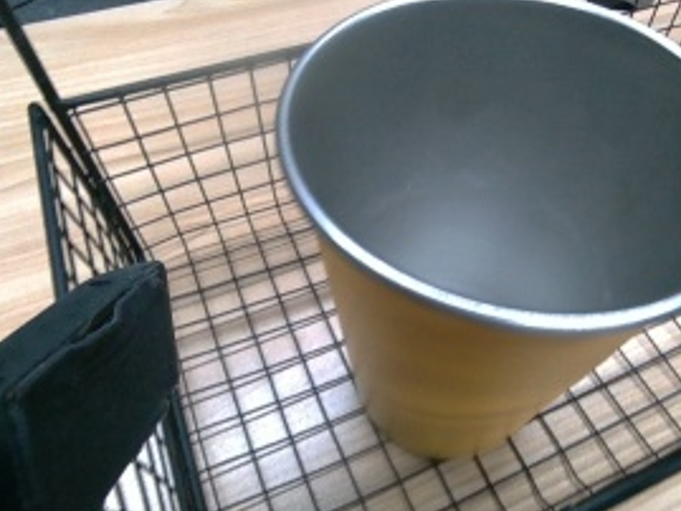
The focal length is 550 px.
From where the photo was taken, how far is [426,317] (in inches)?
3.11

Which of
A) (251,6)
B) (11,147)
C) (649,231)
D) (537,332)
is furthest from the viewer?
(251,6)

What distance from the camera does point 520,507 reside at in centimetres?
16.3

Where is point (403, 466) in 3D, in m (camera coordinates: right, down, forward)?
(0.020, 0.066, 0.171)

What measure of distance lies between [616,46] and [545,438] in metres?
0.121

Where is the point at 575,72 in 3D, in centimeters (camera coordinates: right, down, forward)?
(5.4, -4.2, 12.2)

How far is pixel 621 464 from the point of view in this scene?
168 millimetres

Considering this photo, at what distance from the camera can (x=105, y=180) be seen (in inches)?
7.12

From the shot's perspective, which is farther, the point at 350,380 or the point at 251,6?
the point at 251,6

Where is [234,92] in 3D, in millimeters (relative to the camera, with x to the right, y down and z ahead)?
(-52, -81, 275)

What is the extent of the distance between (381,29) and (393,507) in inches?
5.24

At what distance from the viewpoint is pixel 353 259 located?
7.9cm

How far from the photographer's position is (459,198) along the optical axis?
0.158 meters

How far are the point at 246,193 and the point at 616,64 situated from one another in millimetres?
156

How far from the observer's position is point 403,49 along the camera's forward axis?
12.4 centimetres

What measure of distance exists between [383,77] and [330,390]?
0.106 metres

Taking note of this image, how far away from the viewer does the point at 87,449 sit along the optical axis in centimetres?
6.9

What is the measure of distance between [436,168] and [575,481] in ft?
0.351

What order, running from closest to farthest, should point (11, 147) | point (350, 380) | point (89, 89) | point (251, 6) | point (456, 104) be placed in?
point (456, 104) < point (350, 380) < point (11, 147) < point (89, 89) < point (251, 6)

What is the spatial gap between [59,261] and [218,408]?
3.16 inches

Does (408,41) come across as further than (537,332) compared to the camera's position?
Yes

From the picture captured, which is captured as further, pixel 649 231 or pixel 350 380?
pixel 350 380

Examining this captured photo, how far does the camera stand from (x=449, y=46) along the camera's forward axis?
12.6 cm
